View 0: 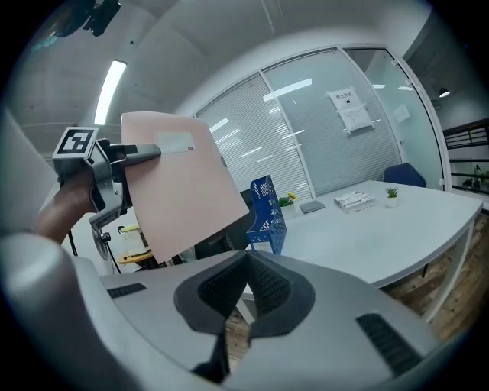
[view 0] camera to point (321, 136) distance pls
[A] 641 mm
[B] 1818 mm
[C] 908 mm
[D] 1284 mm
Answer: C
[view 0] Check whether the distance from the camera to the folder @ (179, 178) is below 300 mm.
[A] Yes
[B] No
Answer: A
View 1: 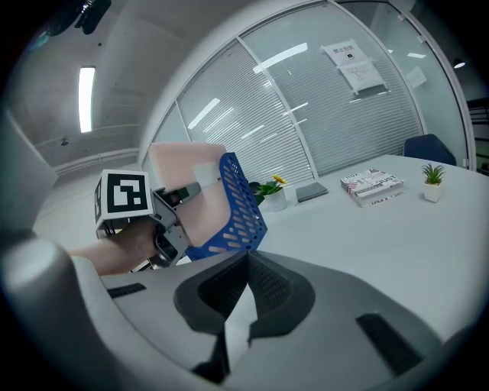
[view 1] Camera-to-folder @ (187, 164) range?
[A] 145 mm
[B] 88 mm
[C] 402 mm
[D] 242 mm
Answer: D
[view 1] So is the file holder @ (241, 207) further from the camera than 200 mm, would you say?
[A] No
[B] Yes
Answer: B
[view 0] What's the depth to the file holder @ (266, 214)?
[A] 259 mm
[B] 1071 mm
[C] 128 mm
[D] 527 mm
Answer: D
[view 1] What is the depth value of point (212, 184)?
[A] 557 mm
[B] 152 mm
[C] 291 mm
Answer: C
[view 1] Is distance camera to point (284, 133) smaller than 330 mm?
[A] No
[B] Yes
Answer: A
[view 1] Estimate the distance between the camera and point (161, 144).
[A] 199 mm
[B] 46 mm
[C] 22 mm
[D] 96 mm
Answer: A
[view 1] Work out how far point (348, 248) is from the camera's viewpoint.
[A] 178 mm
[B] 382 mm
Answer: A
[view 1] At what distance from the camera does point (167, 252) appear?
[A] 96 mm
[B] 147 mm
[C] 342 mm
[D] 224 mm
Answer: B
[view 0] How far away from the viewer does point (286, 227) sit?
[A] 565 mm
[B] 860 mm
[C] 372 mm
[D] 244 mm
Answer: A
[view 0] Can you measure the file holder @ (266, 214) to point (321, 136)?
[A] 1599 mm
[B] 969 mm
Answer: B
